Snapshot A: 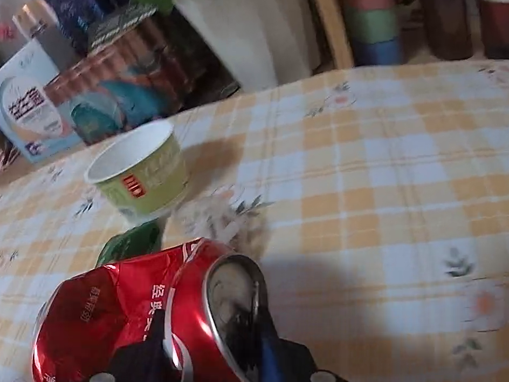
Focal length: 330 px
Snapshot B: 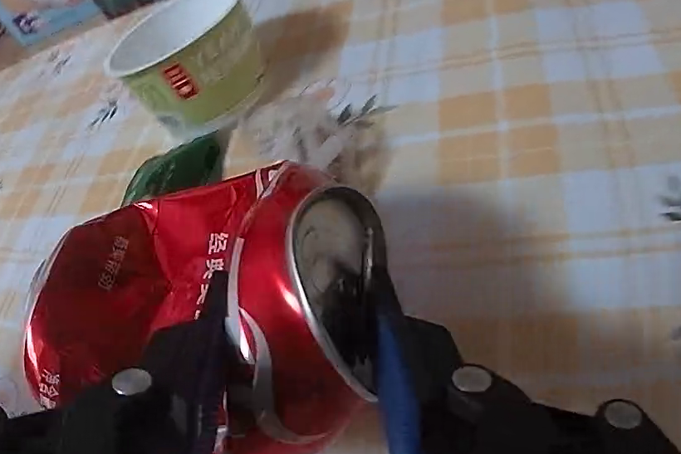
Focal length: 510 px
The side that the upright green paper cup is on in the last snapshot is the left.
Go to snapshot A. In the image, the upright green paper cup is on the left.
